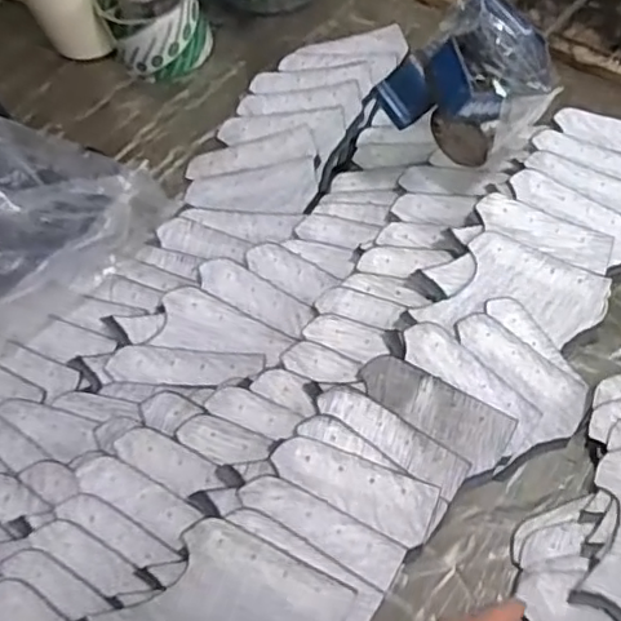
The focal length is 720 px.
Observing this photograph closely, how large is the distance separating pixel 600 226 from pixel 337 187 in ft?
0.678

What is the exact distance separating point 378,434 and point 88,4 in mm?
454

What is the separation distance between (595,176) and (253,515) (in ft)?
1.139

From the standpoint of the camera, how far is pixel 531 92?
1.487ft

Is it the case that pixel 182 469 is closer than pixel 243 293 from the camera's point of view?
Yes

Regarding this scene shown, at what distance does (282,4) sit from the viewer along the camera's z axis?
697mm

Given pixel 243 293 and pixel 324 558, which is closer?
pixel 324 558

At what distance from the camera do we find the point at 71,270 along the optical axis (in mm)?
537

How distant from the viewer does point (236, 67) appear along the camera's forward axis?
2.193 feet

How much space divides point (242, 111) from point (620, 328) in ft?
1.173

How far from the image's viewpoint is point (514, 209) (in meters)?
0.500

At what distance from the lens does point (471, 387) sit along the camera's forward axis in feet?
1.491

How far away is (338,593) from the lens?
0.424 m

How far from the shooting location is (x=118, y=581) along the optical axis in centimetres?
44.6

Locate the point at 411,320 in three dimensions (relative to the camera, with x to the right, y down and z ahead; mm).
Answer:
(69, 7, 470)

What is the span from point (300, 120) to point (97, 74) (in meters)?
0.208

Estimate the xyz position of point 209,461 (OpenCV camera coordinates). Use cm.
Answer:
(-5.6, 9.2, 46.1)

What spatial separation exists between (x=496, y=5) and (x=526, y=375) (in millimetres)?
245

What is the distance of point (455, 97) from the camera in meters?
0.426

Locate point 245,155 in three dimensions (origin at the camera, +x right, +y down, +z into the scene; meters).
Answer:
(-0.045, -0.125, 0.605)
